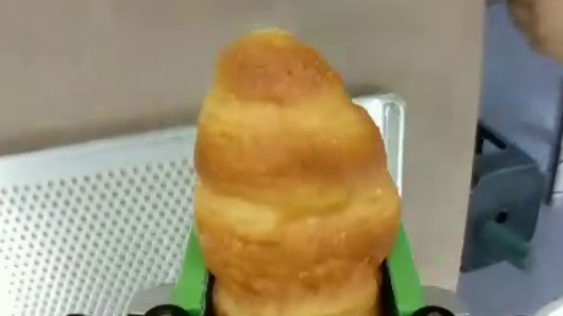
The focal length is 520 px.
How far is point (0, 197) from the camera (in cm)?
29.9
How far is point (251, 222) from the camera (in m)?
0.10
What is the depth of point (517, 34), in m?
1.59
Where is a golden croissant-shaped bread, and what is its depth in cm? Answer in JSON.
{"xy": [295, 194], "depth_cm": 10.6}
